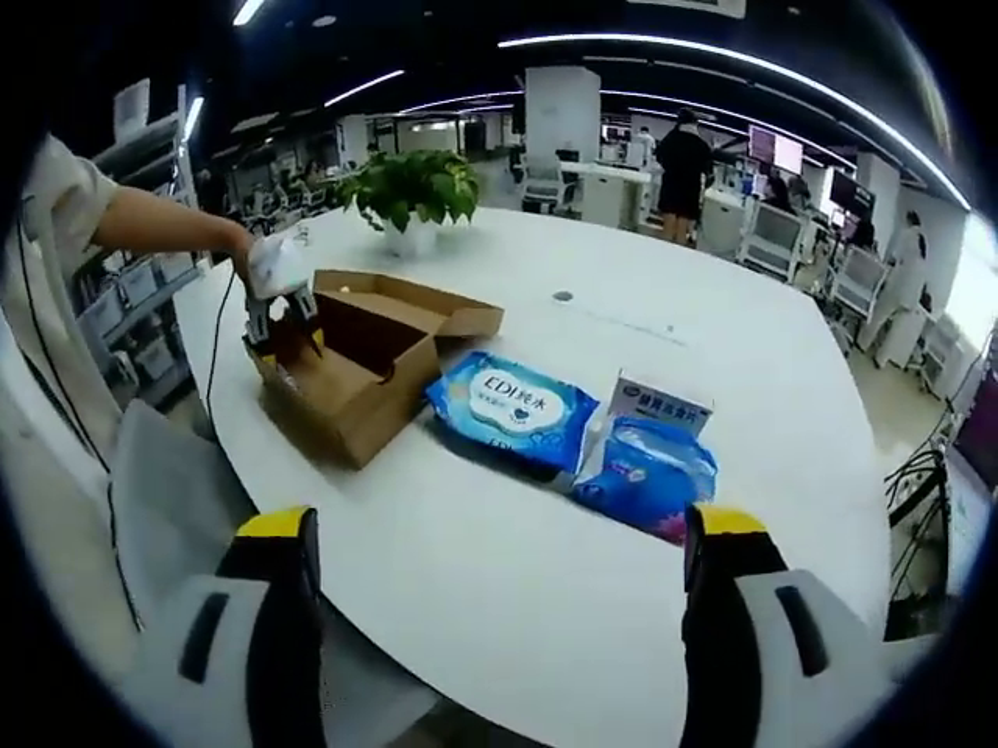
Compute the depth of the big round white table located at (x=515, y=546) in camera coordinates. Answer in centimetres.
approximately 26.7 centimetres
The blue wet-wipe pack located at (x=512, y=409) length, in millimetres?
approximately 173 millimetres
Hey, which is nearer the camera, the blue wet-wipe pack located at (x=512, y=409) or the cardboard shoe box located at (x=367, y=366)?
the blue wet-wipe pack
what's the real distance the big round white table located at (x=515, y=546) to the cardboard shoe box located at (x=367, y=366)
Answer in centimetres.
approximately 33.5 centimetres
